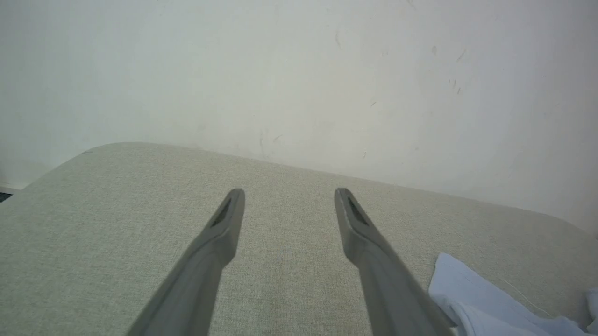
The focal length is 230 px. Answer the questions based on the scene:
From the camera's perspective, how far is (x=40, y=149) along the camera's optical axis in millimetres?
563

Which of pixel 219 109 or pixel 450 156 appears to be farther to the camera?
pixel 450 156

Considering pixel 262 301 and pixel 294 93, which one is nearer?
pixel 262 301

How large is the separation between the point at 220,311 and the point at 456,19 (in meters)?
0.58

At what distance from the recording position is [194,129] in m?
0.54

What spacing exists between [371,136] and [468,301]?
1.268 feet

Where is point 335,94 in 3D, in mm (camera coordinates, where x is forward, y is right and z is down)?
(497, 83, -148)

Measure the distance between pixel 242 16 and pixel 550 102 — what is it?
2.379 feet

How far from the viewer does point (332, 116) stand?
52.5 centimetres

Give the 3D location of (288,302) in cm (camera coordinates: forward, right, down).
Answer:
(19.9, -0.7, 12.3)

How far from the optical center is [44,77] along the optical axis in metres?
0.47

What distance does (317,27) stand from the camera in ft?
1.40

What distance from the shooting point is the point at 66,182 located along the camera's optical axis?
288mm

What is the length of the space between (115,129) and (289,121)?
0.42 m

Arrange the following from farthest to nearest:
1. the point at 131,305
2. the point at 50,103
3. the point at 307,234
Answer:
1. the point at 50,103
2. the point at 307,234
3. the point at 131,305

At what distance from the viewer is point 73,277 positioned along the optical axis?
7.20 inches

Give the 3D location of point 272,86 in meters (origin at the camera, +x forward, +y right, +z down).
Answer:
(0.488, -0.051, -0.162)

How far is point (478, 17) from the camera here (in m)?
0.42

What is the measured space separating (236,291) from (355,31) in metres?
0.46

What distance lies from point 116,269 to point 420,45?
0.57m

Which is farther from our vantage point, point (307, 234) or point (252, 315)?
point (307, 234)

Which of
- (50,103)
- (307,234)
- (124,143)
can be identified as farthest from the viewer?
(50,103)

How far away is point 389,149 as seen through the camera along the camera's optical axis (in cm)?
57.2
